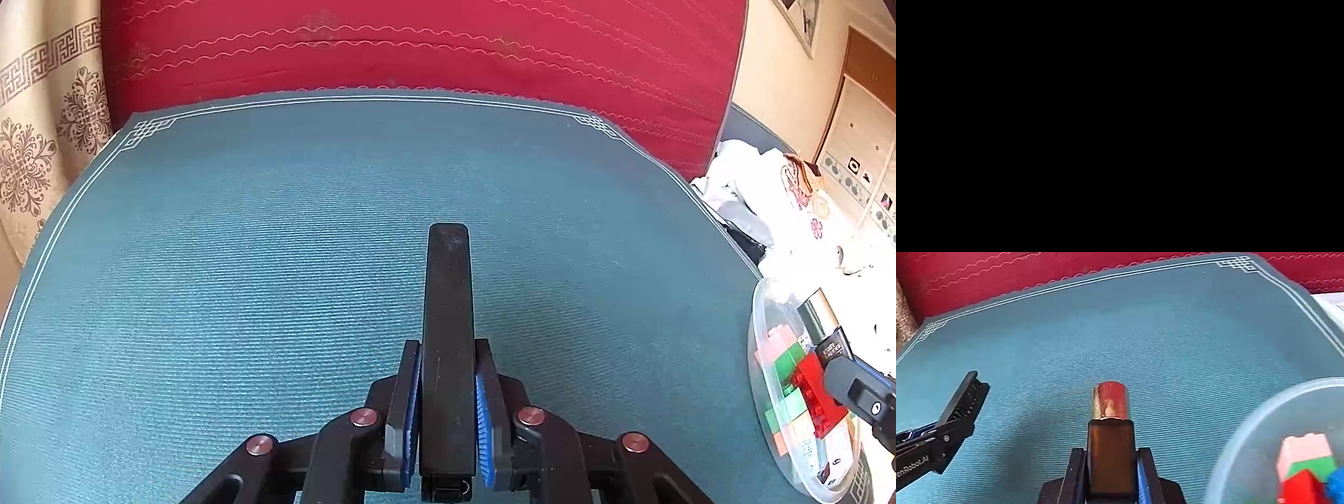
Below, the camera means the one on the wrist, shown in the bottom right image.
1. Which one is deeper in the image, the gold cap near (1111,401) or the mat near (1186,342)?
mat
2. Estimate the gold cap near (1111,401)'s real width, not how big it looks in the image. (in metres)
0.016
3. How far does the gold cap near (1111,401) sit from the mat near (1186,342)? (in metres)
0.222
